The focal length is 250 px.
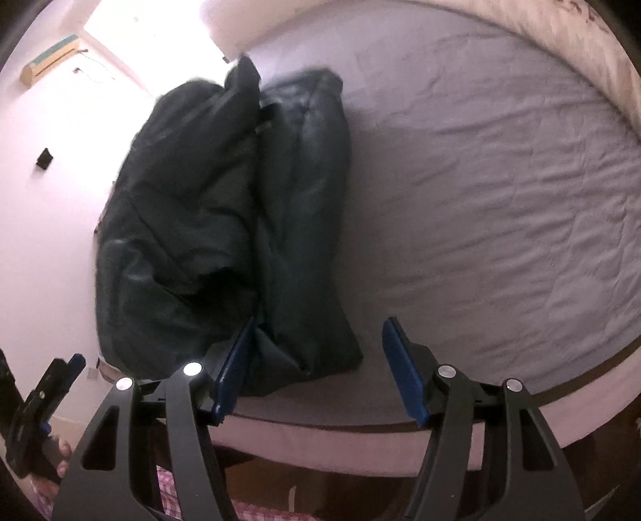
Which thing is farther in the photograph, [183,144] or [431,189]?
[431,189]

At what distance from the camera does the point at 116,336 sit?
0.324ft

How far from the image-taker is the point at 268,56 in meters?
0.623

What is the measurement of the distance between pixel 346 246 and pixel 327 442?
0.430ft

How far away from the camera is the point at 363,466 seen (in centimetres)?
11.5

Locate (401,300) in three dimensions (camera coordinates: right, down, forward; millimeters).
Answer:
(46, 21, 132)

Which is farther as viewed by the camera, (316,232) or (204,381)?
(316,232)

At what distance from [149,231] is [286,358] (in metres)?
0.098

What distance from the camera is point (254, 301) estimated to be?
0.402ft

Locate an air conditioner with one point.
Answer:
(50, 60)

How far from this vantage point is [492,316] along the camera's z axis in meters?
0.103

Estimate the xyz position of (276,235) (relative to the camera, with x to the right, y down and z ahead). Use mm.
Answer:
(-22, -14, 129)

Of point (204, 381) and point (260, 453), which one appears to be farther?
point (260, 453)

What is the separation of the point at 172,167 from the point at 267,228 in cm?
6.8

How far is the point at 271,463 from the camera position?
0.147 metres

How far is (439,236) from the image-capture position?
135mm

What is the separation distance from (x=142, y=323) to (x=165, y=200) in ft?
0.222

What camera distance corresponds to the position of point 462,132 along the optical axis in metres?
0.152
